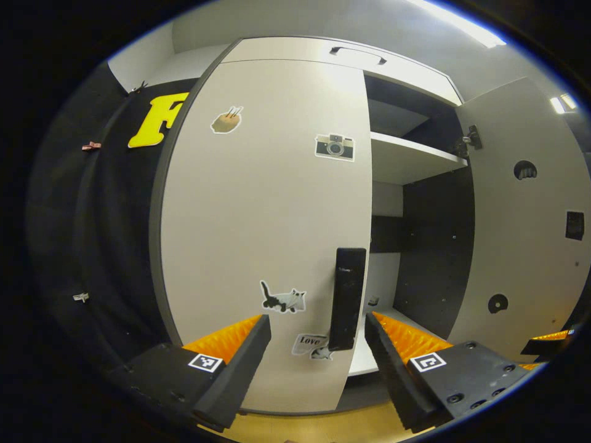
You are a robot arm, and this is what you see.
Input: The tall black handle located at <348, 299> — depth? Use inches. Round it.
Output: 7
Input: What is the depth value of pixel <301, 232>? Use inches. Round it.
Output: 8
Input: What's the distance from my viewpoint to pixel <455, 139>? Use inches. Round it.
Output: 11
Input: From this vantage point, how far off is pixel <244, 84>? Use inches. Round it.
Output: 9
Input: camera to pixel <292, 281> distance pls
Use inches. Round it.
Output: 8
